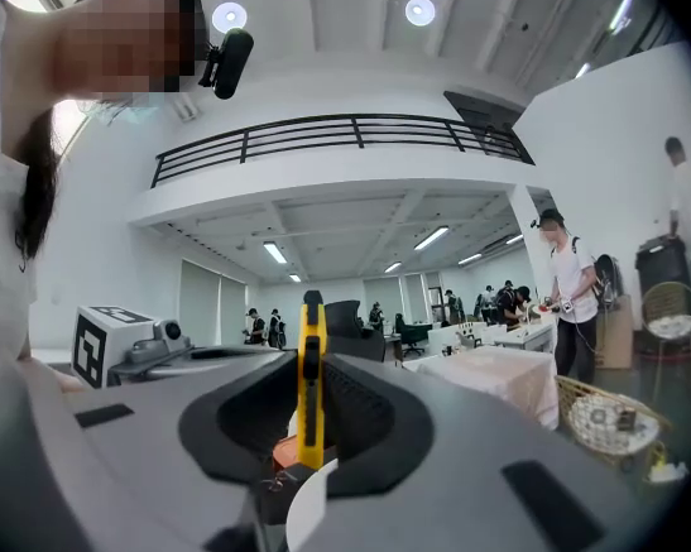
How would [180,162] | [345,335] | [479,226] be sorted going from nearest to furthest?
[345,335]
[180,162]
[479,226]

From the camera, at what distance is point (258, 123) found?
215.1cm

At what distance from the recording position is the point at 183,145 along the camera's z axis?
1899 mm

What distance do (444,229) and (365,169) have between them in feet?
6.841

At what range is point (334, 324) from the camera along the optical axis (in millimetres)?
928

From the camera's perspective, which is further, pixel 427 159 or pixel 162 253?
pixel 162 253

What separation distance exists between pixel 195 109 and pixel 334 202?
3.169 m

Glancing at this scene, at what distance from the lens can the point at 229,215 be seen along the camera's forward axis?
2403mm

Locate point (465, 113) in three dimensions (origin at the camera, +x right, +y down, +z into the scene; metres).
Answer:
(2.689, -3.353, 2.982)

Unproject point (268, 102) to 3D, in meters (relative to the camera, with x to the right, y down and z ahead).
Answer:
(-1.172, -2.842, 2.252)

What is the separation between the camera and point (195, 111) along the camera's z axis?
2049 millimetres

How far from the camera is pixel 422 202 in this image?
2.850m

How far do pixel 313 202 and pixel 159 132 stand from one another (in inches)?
117.67

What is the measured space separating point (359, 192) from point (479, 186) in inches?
62.03

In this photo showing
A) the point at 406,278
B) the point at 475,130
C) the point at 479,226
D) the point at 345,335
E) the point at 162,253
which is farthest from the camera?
the point at 406,278

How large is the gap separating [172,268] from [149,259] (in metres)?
0.552

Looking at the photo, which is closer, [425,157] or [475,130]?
[425,157]

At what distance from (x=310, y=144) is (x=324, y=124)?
458 millimetres

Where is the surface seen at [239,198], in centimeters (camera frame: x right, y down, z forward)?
(-111.4, -82.0, 173.3)

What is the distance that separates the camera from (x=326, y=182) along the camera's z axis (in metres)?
1.773

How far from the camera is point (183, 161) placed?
6.247 feet

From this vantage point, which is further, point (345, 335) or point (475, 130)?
point (475, 130)

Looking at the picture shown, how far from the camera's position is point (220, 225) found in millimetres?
2632
